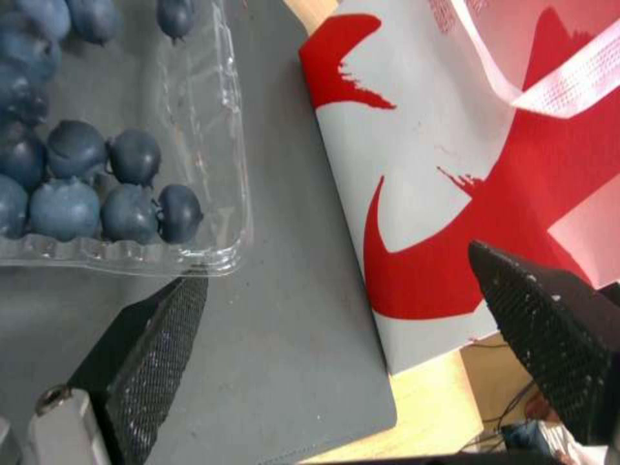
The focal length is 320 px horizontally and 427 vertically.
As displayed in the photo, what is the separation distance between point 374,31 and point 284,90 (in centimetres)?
9.7

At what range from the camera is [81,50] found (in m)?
0.155

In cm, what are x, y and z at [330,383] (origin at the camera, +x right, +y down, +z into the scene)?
(1.5, 7.7, 21.6)

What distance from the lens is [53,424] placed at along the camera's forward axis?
0.202ft

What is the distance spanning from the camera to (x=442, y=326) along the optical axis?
25.5cm

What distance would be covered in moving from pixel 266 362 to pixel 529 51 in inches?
9.27

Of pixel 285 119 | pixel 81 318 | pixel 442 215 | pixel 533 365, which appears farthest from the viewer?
pixel 285 119

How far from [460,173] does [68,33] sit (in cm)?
25.8

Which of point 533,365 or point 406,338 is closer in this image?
point 533,365

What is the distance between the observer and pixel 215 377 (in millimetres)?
152

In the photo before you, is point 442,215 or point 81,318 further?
point 442,215

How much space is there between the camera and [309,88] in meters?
0.360

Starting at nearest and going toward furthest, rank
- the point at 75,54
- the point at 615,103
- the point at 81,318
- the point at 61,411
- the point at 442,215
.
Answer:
1. the point at 61,411
2. the point at 81,318
3. the point at 75,54
4. the point at 615,103
5. the point at 442,215

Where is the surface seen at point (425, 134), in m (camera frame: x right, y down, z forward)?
(0.097, -0.064, 0.262)

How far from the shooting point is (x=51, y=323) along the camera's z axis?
11.0 cm

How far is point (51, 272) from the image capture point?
115 mm

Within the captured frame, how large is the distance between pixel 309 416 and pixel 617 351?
156mm

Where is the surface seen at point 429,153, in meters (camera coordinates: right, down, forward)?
(0.099, -0.051, 0.260)

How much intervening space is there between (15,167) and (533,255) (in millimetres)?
286

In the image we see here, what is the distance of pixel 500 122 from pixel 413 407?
204 millimetres

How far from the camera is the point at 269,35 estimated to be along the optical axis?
33.8 cm

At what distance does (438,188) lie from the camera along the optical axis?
25.6cm

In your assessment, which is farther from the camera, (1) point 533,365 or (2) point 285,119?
(2) point 285,119
